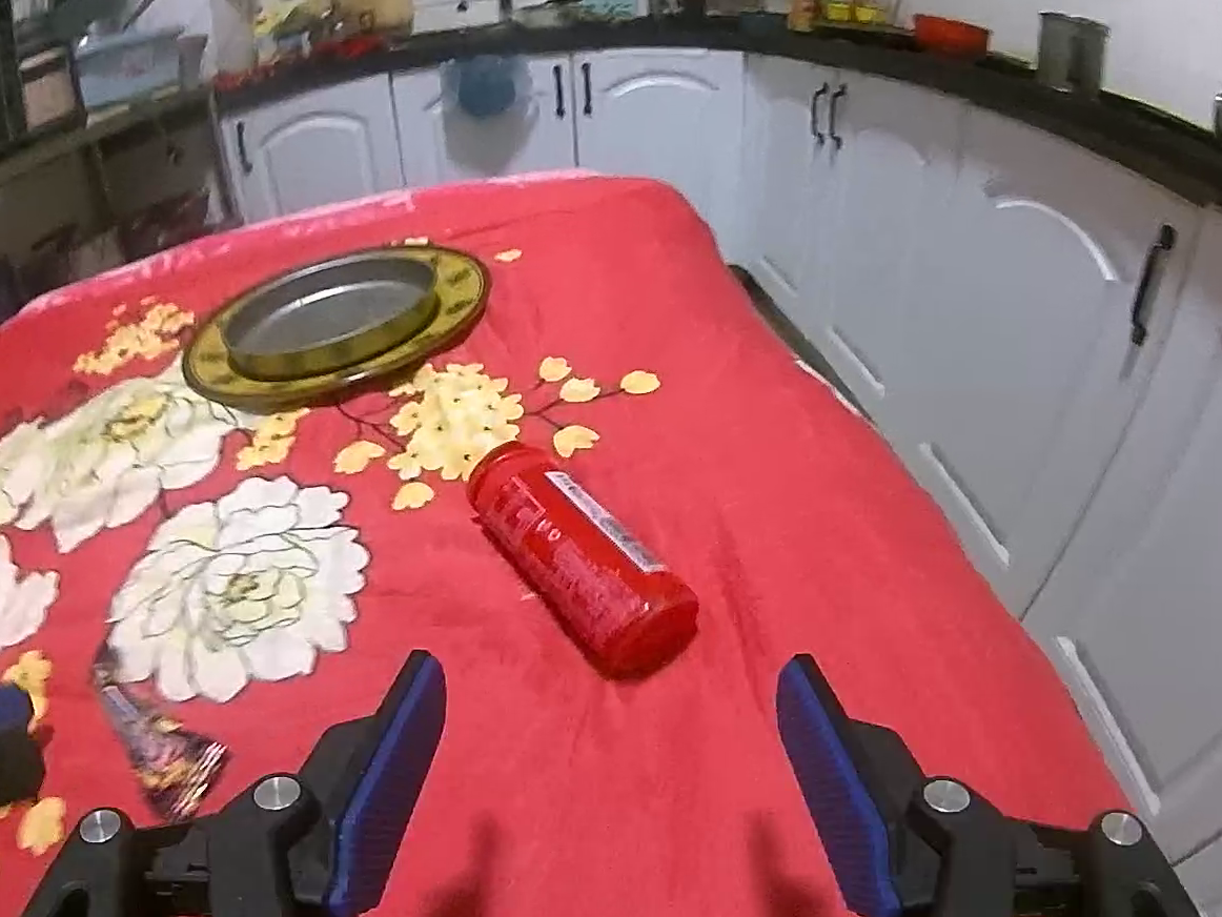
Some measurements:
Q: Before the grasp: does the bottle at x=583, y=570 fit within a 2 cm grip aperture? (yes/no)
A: no
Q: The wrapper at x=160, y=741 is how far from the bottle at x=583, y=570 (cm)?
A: ~15.0 cm
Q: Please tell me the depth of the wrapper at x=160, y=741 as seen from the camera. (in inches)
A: ~6.2 in
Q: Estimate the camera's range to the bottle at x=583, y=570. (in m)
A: ~0.191 m
